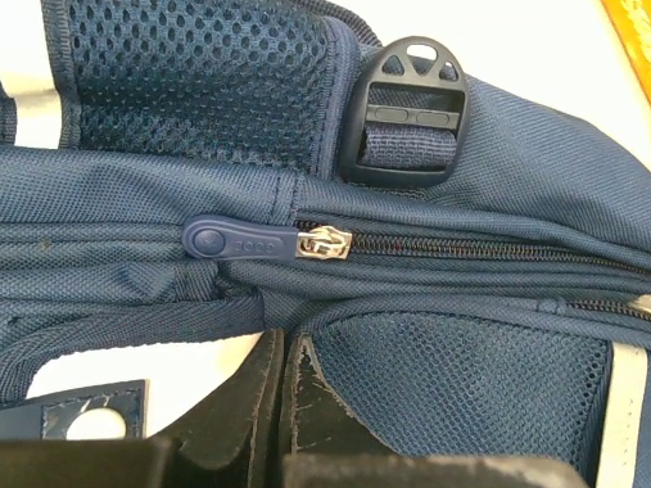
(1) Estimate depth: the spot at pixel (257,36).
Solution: ~12.8 cm
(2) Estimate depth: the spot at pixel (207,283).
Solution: ~14.3 cm
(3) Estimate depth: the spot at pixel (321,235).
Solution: ~14.4 cm
